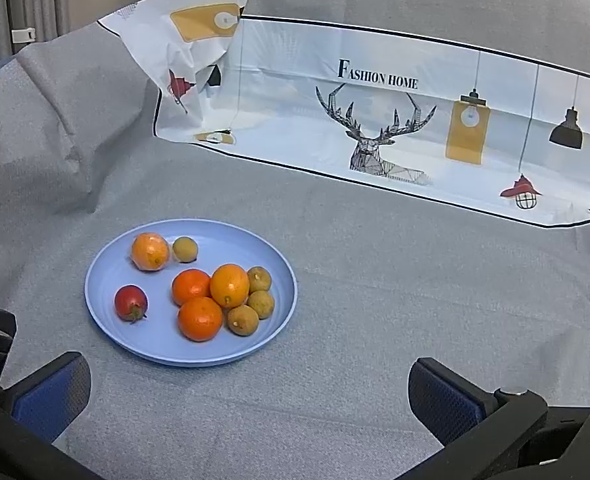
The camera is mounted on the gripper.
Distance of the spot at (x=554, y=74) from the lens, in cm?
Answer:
around 64.3 centimeters
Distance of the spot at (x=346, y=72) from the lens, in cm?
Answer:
around 73.2 centimeters
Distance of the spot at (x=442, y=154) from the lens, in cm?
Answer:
around 74.1 centimeters
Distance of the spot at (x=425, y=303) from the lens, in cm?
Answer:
around 48.7 centimeters
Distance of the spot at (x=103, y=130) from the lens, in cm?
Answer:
around 52.5 centimeters
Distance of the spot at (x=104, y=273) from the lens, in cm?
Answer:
around 44.2 centimeters
